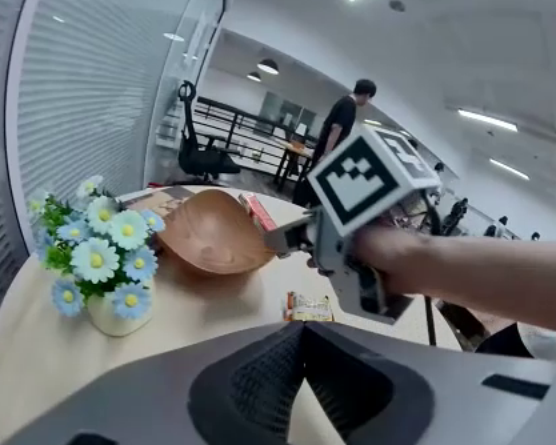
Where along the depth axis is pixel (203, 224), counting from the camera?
443 mm
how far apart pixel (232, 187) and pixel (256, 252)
2242 mm
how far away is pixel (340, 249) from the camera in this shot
155 mm
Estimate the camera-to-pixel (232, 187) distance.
2541 mm
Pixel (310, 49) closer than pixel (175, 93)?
No
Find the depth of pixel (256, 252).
424 mm
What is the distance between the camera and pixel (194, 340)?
254 mm
